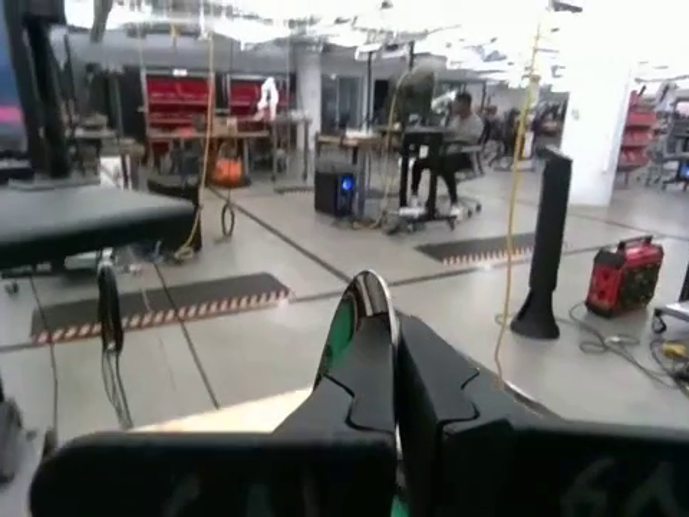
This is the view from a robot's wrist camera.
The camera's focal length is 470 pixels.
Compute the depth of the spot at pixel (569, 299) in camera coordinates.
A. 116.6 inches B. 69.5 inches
A. 116.6 inches
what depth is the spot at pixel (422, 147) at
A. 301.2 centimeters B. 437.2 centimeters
B. 437.2 centimeters
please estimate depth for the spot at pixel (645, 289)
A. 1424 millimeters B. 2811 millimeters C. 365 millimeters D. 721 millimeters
B. 2811 millimeters
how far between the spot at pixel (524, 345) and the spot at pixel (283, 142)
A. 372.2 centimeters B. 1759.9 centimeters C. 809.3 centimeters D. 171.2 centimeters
A. 372.2 centimeters
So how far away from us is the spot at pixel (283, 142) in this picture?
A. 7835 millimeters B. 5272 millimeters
B. 5272 millimeters
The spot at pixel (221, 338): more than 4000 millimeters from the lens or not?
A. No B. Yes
A. No
